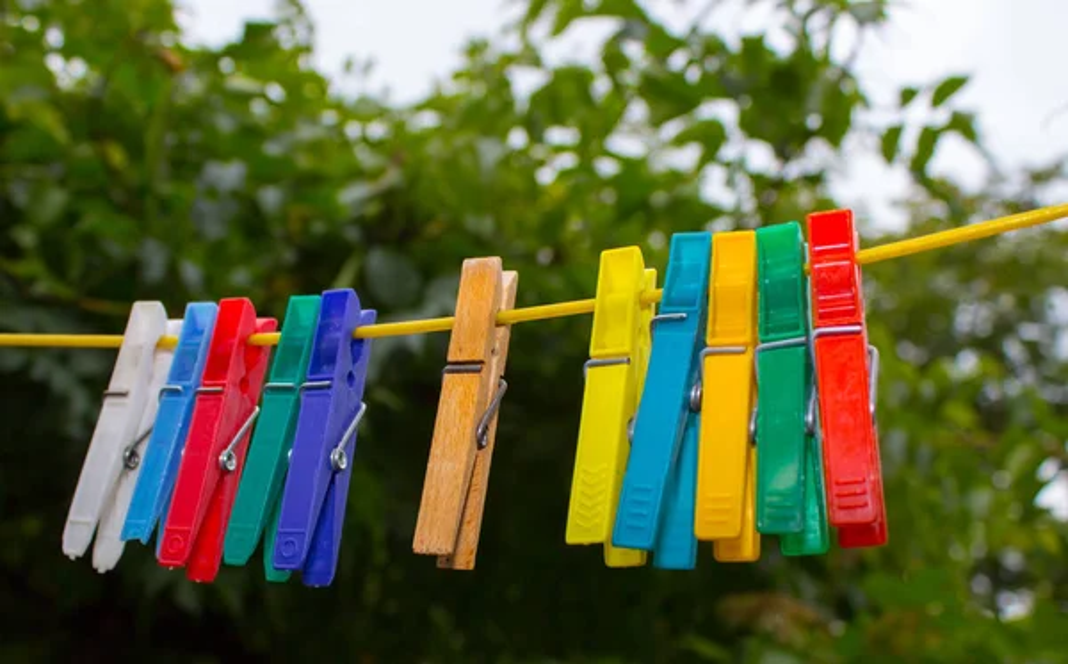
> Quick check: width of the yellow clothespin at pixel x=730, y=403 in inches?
0.4 inches
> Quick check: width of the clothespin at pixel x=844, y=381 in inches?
0.5 inches
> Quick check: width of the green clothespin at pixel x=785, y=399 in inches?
0.4 inches
